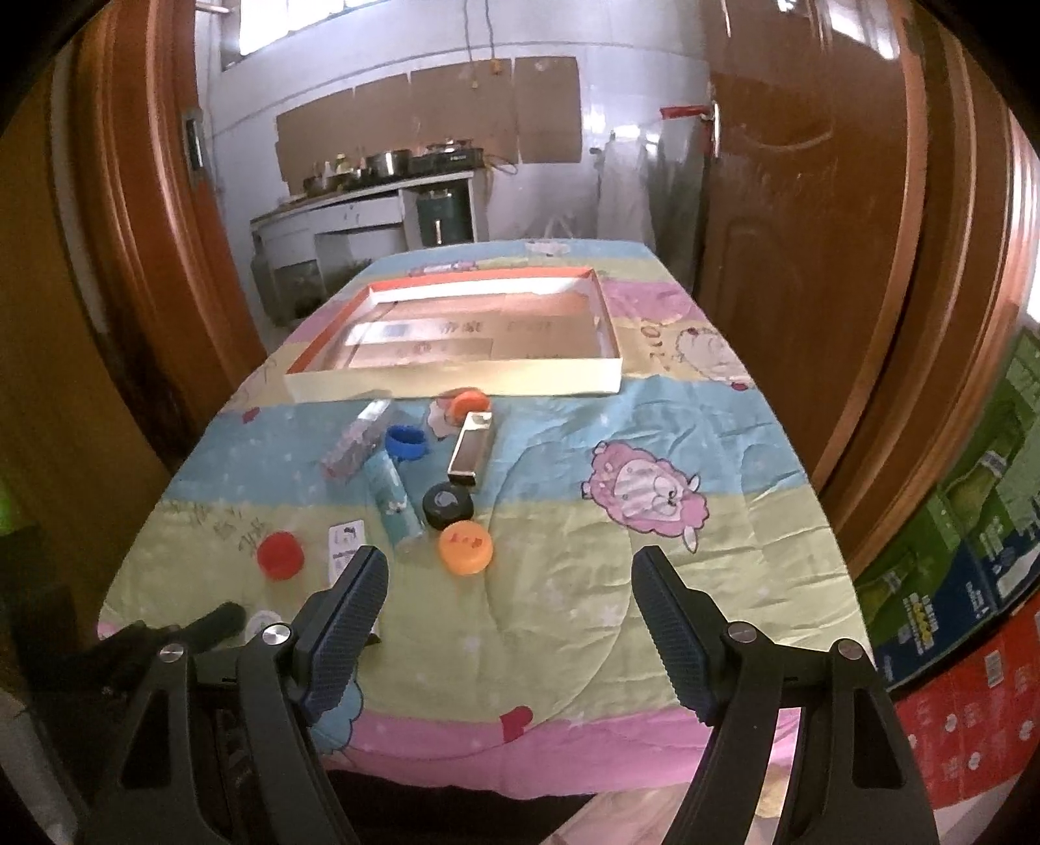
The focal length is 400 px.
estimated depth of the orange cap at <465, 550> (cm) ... 20.7
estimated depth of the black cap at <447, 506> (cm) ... 22.9
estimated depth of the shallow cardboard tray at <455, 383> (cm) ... 31.9
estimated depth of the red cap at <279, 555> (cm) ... 21.0
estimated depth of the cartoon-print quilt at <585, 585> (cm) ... 19.7
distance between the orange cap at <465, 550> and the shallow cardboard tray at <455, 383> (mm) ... 156
